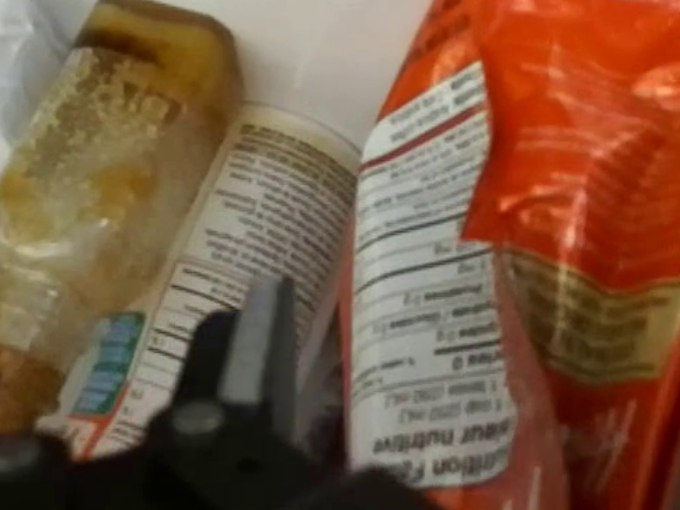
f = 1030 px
Find a packet and give the pixel.
(616, 51)
